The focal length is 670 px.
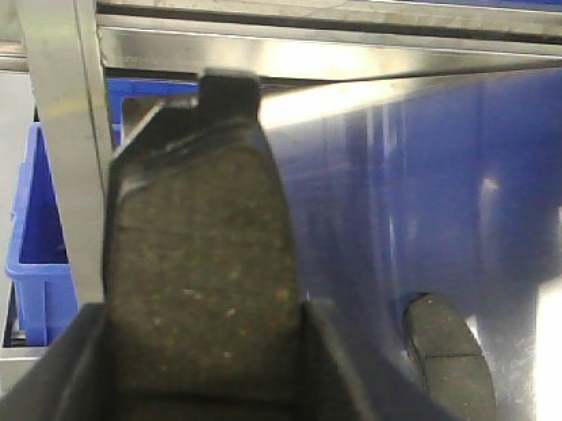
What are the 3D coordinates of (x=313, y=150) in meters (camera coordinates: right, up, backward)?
(0.027, 0.049, -0.554)

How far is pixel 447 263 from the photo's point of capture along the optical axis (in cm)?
46.0

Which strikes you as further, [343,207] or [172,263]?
[343,207]

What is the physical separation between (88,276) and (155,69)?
0.258 meters

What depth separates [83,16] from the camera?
546 mm

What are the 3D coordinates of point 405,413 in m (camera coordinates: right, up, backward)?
(0.015, -0.024, -0.083)

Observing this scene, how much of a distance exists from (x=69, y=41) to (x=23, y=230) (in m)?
0.427

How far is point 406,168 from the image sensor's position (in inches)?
21.33

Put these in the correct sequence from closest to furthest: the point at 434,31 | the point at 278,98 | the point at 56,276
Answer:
the point at 278,98 < the point at 434,31 < the point at 56,276

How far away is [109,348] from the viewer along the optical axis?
0.105m

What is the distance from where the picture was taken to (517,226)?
0.493 metres

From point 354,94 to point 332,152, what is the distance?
0.331ft

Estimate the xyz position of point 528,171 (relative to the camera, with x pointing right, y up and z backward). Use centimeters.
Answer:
(19.2, 3.1, -54.8)

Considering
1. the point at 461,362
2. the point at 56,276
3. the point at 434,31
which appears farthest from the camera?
the point at 56,276

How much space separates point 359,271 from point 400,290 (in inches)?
1.11

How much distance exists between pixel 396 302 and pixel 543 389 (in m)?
0.091

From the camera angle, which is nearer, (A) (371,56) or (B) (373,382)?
(B) (373,382)

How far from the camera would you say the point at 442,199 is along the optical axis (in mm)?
513

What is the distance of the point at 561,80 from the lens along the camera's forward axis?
2.179 ft

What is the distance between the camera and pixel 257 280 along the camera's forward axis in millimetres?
108

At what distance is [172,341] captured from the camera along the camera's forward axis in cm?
10.7

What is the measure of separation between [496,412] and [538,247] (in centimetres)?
15.1

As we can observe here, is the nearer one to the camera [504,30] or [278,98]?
[278,98]
